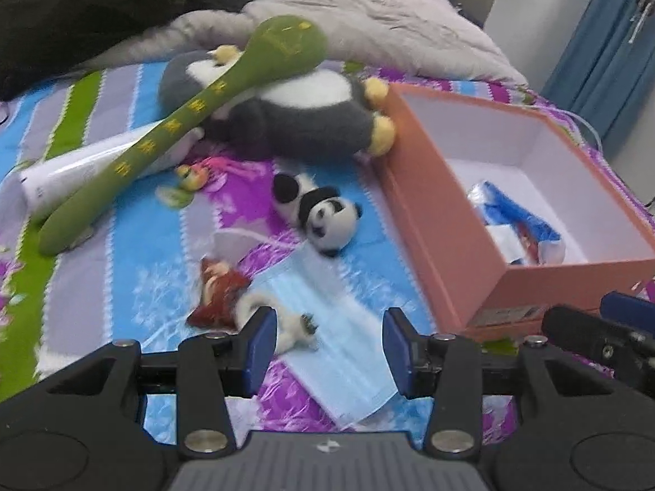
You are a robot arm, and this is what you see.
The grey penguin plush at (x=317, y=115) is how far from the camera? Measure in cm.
Approx. 48.9 cm
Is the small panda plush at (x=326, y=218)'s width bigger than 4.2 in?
No
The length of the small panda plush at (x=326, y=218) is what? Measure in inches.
Approx. 4.0 in
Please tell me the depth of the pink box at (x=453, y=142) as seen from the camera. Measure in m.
Approx. 0.635 m
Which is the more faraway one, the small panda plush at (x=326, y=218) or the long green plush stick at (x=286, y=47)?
The long green plush stick
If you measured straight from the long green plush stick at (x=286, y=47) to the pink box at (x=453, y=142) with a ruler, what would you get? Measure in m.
Approx. 0.302 m
